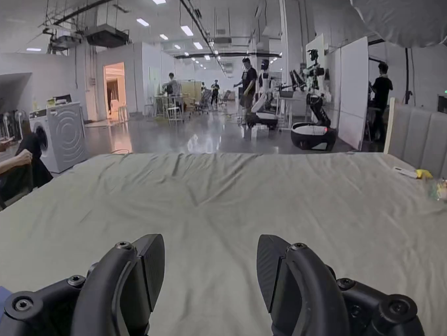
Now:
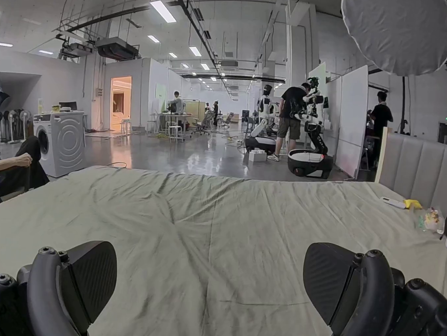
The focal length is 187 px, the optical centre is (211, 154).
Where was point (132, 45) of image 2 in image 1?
[122, 31]
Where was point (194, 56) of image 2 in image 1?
[186, 36]
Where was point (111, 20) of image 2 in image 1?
[97, 8]
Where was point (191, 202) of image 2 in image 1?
[209, 182]
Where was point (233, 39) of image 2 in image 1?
[224, 16]
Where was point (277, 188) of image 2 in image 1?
[293, 162]
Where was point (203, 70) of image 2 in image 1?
[196, 49]
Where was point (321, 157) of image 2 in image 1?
[325, 130]
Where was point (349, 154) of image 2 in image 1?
[352, 126]
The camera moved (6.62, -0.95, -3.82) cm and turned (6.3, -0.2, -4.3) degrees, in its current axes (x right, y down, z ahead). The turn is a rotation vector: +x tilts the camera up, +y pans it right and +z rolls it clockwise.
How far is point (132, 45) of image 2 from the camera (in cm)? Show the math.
In image 1: (122, 31)
Lens distortion: too large to triangulate
Depth: about 605.5 cm
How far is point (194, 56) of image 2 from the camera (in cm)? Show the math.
In image 1: (186, 36)
Lens distortion: too large to triangulate
Depth: about 716.1 cm
